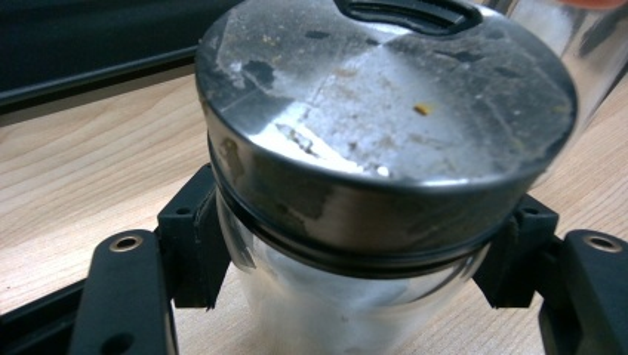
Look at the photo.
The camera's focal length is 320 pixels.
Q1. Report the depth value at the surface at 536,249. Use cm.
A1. Close to 7.6 centimetres.

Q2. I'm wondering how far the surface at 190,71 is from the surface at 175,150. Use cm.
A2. 8.8 centimetres or so.

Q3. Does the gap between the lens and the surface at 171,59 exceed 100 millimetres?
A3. Yes

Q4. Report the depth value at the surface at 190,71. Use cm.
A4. 24.7 centimetres, roughly.

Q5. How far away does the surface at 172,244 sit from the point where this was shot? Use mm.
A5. Its depth is about 75 millimetres.

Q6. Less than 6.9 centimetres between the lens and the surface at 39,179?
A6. No

